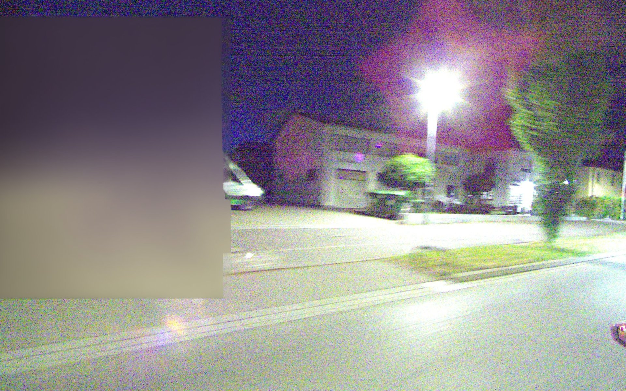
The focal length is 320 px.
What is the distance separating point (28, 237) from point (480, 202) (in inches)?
1197

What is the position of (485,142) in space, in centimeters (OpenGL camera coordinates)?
(1636, 511, -3088)

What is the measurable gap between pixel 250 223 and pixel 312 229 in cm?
234

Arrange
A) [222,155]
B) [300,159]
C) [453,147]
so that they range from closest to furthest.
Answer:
[222,155], [300,159], [453,147]

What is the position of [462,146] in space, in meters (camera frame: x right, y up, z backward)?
(14.36, 4.78, -31.28)

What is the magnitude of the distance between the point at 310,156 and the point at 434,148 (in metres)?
12.2

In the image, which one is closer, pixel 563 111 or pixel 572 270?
pixel 572 270

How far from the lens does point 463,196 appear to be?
3157 cm

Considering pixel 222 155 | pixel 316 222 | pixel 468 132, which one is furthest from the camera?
pixel 468 132

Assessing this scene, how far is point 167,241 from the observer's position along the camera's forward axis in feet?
25.4

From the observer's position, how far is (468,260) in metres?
6.84

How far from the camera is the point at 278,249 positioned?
7.60 metres

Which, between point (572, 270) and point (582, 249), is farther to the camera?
point (582, 249)

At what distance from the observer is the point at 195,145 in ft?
153

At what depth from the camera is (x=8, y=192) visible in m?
8.08

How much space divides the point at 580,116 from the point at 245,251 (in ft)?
30.5

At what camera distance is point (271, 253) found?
7132 mm

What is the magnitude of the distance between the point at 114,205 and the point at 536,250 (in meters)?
13.6

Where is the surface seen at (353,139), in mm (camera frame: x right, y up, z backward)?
(2986, 4357, -25166)

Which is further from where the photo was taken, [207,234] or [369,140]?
[369,140]

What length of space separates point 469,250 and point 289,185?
21703 mm

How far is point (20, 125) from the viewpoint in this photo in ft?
25.8

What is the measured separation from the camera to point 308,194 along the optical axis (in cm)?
2554
